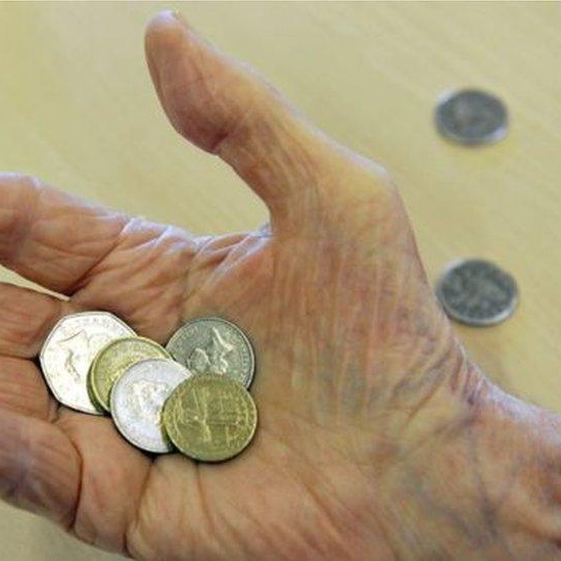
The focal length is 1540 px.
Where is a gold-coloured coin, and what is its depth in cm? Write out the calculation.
Location: (209, 418)
Endpoints: (161, 414), (256, 421)
Apparent size = sqrt((256 - 161)^2 + (421 - 414)^2) = 95 px
Physical size ≈ 2.2 cm
Depth = focal length * physical size / apparent size = 1540 * 2.2 / 95 = 35.7 cm
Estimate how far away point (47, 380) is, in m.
0.358
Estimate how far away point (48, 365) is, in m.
0.360
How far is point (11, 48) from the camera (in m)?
0.454
